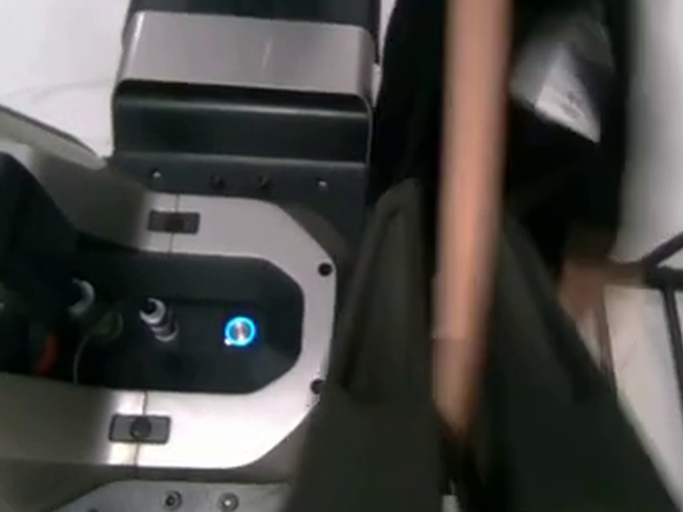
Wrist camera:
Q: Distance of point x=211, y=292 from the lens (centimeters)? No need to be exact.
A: 37
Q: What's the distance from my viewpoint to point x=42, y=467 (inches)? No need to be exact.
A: 12
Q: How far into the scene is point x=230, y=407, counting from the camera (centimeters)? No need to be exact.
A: 34
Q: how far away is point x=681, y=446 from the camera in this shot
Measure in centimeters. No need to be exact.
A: 106
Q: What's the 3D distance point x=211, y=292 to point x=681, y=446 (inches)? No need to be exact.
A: 38
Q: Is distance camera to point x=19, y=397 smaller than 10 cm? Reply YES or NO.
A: NO
